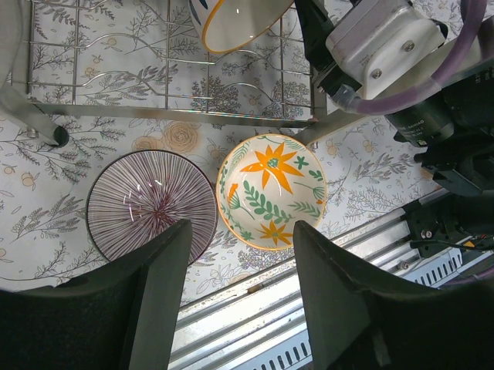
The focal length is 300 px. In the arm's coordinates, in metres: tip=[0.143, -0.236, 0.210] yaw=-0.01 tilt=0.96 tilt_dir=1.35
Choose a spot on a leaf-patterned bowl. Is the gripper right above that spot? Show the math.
Leaf-patterned bowl: at (270, 184)
Spot straight below the gripper: (199, 216)
Offset right in the picture ≈ 0.089 m
Offset up in the picture ≈ 0.036 m
Picture right, in the arm's axes = (cos(yaw), sin(yaw)) = (cos(-0.01), sin(-0.01)) = (1.000, -0.010)
Picture up, in the arm's axes = (-sin(yaw), cos(yaw)) = (0.010, 1.000)
Move = offset right · picture right + offset up · picture up = 0.089 · (1.000, -0.010) + 0.036 · (0.010, 1.000) = (0.089, 0.035) m
New position = tip + move = (0.143, -0.236) + (0.089, 0.035) = (0.232, -0.201) m
Distance to move = √(0.089² + 0.035²) = 0.096 m
Lined up (within 0.02 m)? 0.096 ≥ 0.02, so no
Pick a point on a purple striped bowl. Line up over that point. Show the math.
Purple striped bowl: at (147, 190)
Spot straight below the gripper: (199, 216)
Offset right in the picture ≈ -0.050 m
Offset up in the picture ≈ 0.025 m
Picture right, in the arm's axes = (cos(yaw), sin(yaw)) = (cos(-0.01), sin(-0.01)) = (1.000, -0.010)
Picture up, in the arm's axes = (-sin(yaw), cos(yaw)) = (0.010, 1.000)
Move = offset right · picture right + offset up · picture up = -0.050 · (1.000, -0.010) + 0.025 · (0.010, 1.000) = (-0.050, 0.026) m
New position = tip + move = (0.143, -0.236) + (-0.050, 0.026) = (0.093, -0.210) m
Distance to move = √((-0.050)² + 0.026²) = 0.056 m
Lined up before moving (within 0.02 m)? 0.056 ≥ 0.02, so no
